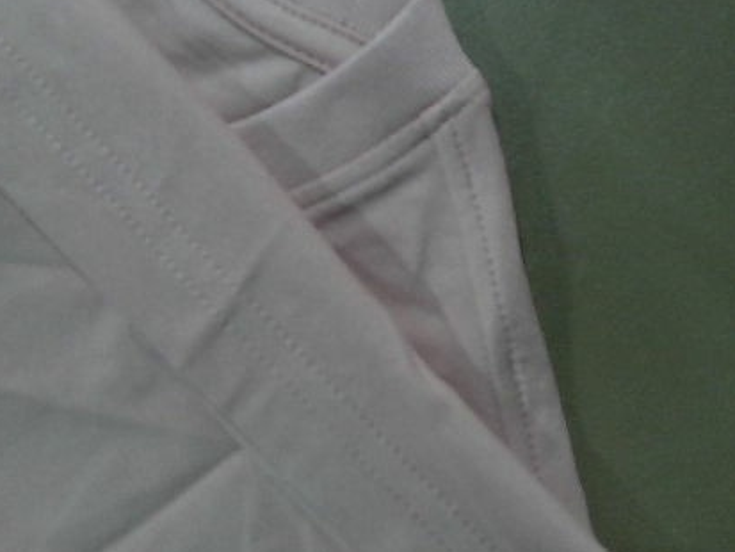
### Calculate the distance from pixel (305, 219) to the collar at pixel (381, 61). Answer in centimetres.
roughly 3.3 cm

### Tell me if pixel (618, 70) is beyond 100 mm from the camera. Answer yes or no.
yes

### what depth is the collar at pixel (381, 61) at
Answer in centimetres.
roughly 15.3 cm

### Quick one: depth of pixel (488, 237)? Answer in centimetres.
roughly 15.5 cm

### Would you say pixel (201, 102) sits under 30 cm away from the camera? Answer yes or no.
yes

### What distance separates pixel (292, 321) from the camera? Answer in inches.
roughly 6.2 in

